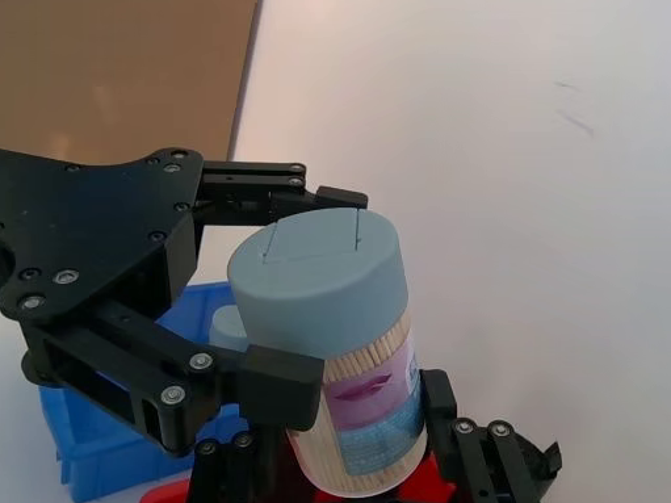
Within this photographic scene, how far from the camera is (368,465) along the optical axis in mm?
142

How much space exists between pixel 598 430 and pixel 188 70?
695 millimetres

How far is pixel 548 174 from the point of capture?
431 mm

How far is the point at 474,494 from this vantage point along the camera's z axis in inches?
4.84

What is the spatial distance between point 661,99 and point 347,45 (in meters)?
0.373

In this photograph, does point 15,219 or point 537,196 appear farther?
point 537,196

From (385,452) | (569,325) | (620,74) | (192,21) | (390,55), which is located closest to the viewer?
(385,452)

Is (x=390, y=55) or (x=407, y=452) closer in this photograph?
(x=407, y=452)

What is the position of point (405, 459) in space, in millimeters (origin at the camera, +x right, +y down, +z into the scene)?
(19, 58, 146)

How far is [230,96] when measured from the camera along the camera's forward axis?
32.58 inches

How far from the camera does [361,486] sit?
145mm

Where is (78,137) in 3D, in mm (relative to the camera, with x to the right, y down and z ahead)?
(-371, -165, 739)

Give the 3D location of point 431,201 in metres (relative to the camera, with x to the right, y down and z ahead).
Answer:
(0.100, -0.052, 0.539)

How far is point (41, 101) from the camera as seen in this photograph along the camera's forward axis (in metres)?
0.688

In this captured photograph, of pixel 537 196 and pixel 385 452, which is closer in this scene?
pixel 385 452

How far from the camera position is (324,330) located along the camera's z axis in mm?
116

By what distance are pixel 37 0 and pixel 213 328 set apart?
0.477 metres

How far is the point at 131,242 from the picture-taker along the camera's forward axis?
0.137 meters

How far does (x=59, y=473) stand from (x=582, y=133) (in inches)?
19.47

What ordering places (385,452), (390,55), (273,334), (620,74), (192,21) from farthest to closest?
(192,21)
(390,55)
(620,74)
(385,452)
(273,334)

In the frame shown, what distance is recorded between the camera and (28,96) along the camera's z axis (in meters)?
0.678

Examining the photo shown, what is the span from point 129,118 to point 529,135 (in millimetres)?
581

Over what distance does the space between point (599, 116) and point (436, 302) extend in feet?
0.793
